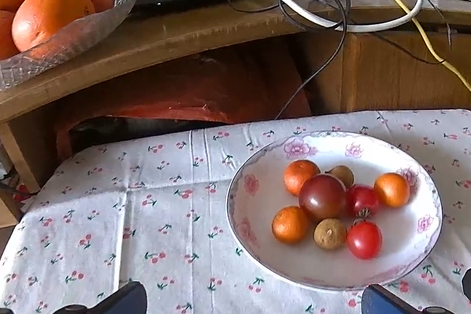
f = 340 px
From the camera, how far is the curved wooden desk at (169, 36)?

11 in

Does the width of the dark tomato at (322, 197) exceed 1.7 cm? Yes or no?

yes

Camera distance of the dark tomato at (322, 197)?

11 in

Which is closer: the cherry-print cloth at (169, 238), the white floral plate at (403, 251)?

the white floral plate

